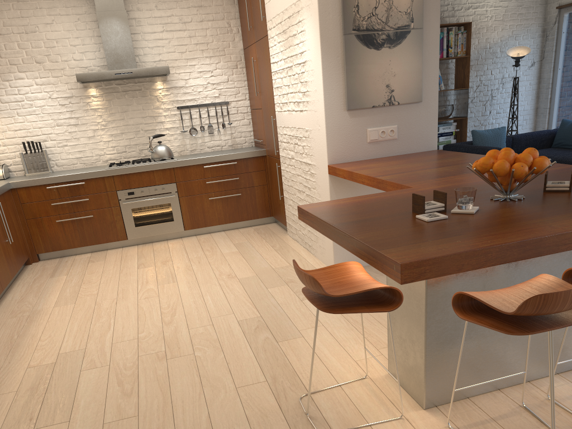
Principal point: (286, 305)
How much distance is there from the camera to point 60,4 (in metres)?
5.30

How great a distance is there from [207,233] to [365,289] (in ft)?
14.2

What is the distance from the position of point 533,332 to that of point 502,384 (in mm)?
828

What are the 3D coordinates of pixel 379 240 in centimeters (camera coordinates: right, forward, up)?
(35, 182, 24)

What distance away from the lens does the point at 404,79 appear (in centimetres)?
384

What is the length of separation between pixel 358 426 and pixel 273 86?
3956 mm

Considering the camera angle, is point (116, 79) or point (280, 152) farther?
point (116, 79)

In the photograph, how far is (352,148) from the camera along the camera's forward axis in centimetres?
395

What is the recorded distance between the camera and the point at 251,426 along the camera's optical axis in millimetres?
2360

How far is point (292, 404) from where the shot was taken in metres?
2.49

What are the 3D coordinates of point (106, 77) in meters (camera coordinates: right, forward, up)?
(-1.93, 5.26, 2.46)

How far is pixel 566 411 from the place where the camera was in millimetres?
2229

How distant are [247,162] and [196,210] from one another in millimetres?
841

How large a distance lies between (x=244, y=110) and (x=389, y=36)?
286 cm

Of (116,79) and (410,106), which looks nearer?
(410,106)

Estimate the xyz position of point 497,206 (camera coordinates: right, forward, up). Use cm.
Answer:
(92, 213, 43)

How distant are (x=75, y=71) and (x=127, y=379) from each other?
434cm

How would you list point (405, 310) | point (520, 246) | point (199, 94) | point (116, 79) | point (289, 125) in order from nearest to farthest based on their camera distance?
point (520, 246)
point (405, 310)
point (289, 125)
point (116, 79)
point (199, 94)

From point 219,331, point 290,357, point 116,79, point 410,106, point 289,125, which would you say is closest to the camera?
point 290,357

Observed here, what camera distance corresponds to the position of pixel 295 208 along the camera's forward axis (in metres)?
5.11

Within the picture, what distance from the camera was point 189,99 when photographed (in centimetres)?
599

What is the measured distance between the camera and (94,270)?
5.06m

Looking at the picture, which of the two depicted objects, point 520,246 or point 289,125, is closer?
point 520,246
